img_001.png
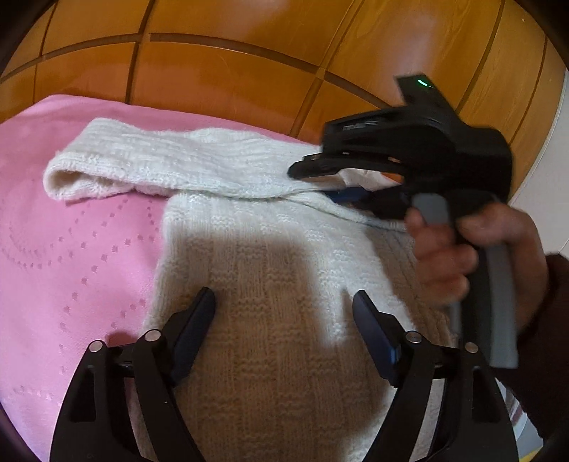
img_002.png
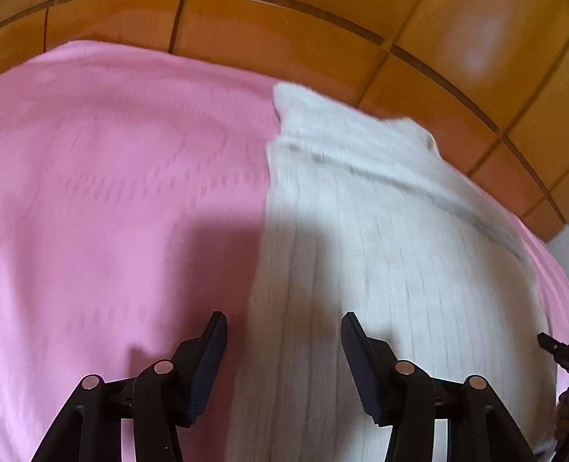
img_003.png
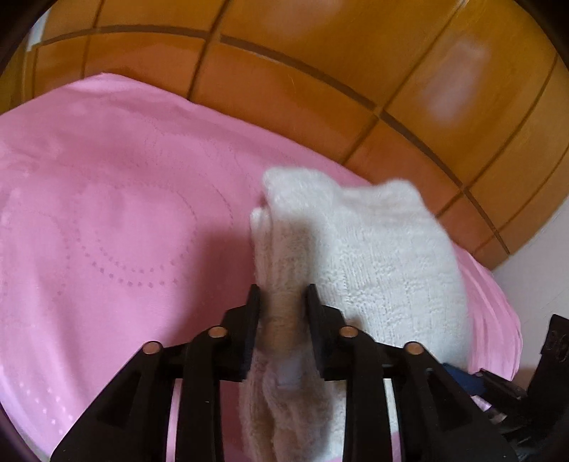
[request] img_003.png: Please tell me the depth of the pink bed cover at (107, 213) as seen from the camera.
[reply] Around 15.5cm.
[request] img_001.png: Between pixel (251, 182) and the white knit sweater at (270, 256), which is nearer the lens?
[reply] The white knit sweater at (270, 256) is closer.
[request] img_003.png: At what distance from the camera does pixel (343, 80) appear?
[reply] About 35.3cm.
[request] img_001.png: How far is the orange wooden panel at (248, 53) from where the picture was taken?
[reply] Maybe 28.9cm.
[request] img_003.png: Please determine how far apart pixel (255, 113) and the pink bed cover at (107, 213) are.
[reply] About 37.5cm apart.
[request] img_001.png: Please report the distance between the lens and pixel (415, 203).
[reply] Looks like 13.5cm.
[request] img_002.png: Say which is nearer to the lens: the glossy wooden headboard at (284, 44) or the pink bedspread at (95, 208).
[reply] Looks like the pink bedspread.
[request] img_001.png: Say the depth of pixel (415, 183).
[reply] About 12.7cm.
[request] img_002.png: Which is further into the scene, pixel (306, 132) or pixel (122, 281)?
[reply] Pixel (306, 132) is farther.
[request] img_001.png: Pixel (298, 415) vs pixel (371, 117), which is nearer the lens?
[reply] Looks like pixel (298, 415).
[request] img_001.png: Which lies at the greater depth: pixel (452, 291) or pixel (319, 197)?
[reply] Pixel (319, 197) is more distant.
